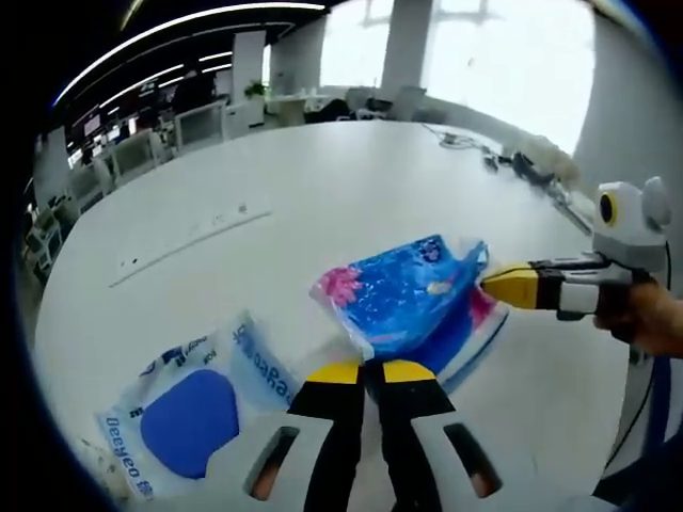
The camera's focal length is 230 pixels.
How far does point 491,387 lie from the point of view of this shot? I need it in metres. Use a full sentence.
Measured from the camera, point 491,387 is 0.15 metres away.
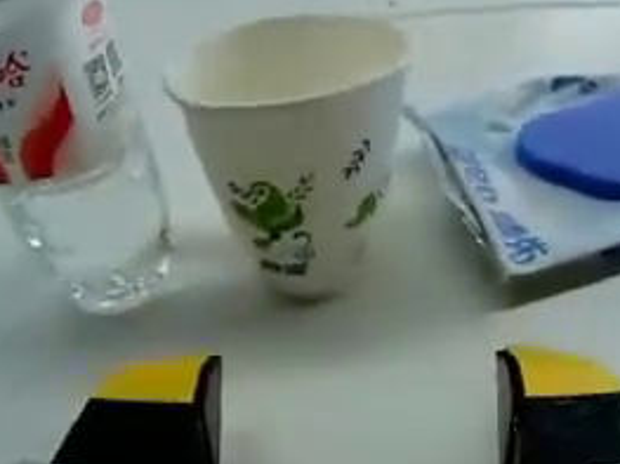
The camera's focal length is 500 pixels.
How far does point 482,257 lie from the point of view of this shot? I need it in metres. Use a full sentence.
Measured from the camera, point 482,257 is 0.18 metres away.
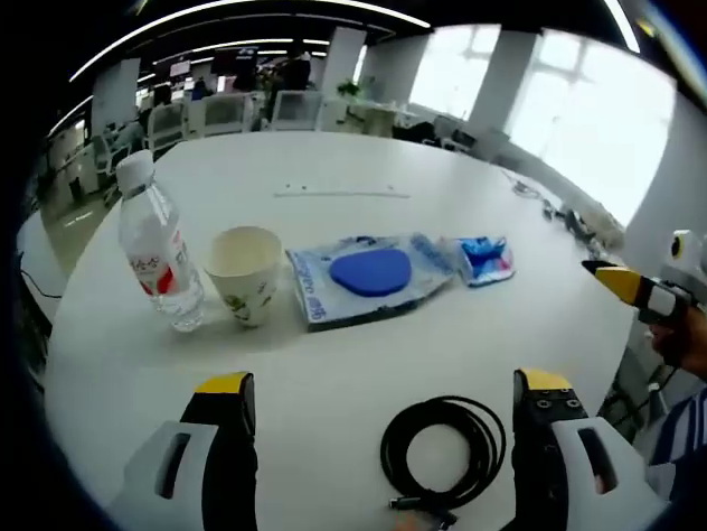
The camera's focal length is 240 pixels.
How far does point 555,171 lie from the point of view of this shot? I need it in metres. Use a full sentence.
Measured from the camera, point 555,171 is 1.52 metres away.
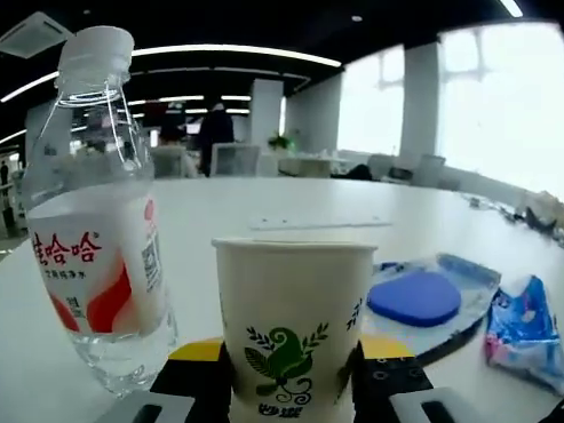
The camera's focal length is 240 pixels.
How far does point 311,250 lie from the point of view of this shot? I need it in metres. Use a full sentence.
Measured from the camera, point 311,250 is 0.07 metres away.
